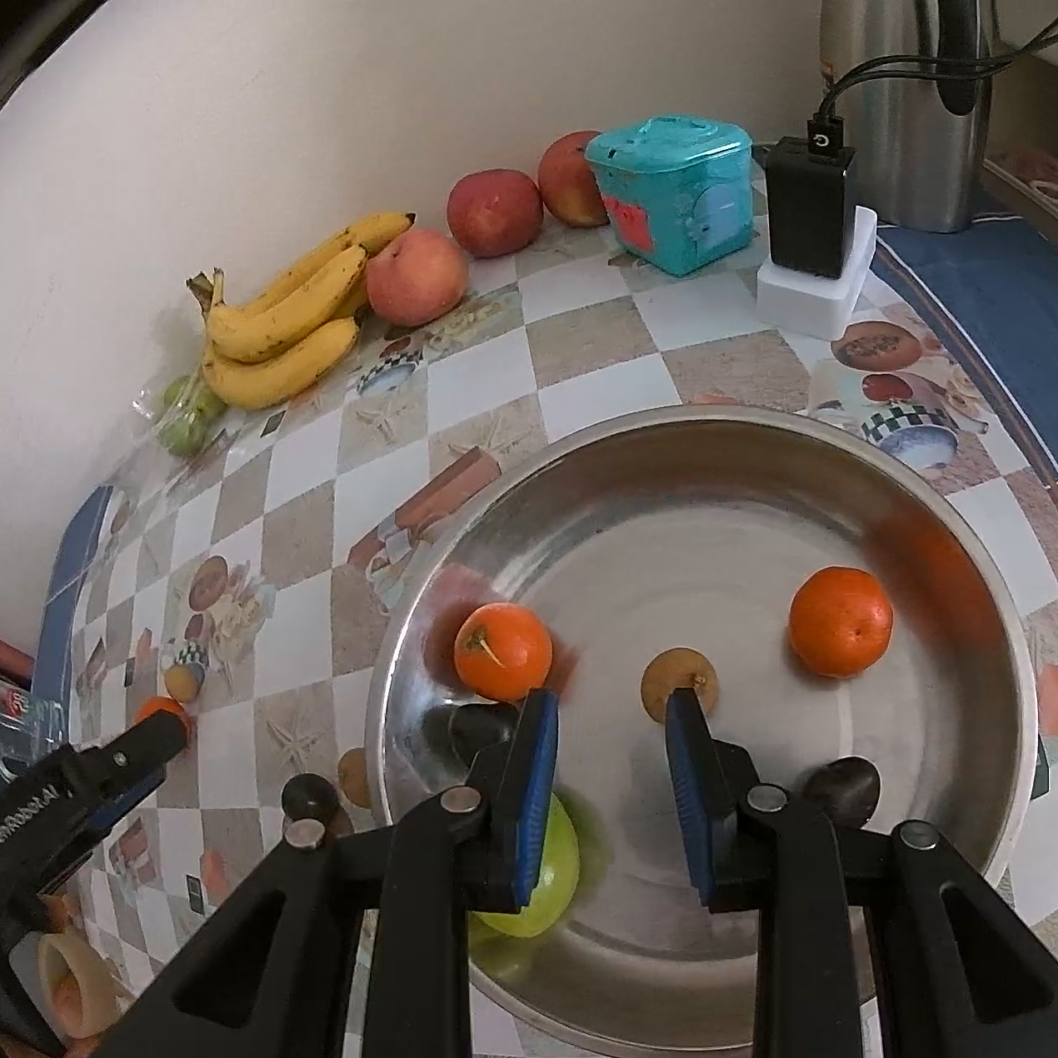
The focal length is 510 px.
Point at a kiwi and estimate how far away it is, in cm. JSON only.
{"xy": [681, 667], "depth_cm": 16.2}
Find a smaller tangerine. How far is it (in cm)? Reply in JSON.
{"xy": [505, 648], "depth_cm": 17.3}
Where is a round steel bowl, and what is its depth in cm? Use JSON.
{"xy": [652, 531], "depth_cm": 20.7}
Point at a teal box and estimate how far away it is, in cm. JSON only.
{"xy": [676, 186], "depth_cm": 21.3}
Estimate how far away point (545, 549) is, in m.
0.209
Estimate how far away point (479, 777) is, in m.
0.087
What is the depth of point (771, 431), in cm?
18.0
